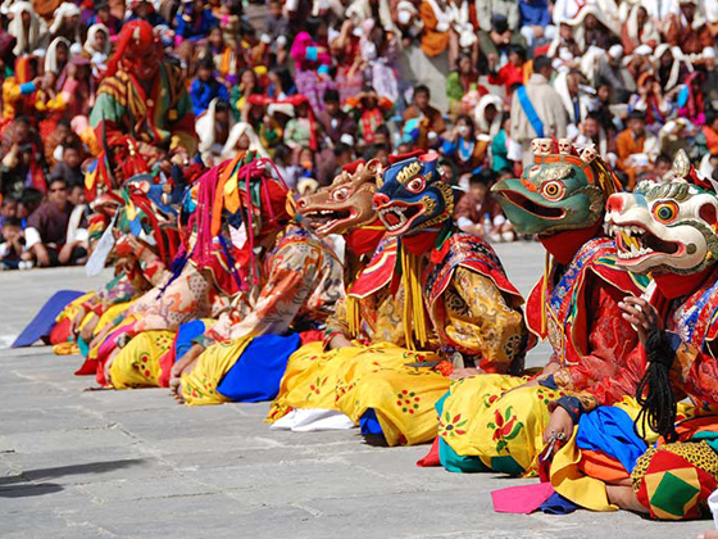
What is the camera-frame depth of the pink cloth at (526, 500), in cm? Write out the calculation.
Opposite edges: (491, 502), (554, 493)
True size across the view ≈ 22.9 cm
Size in pixels = √((554 - 491)² + (502 - 493)²) = 64 px
Focal length ≈ 1610 px
Depth = focal length · true size / size in pixels = 1610 · 22.9 / 64 = 576.1 cm
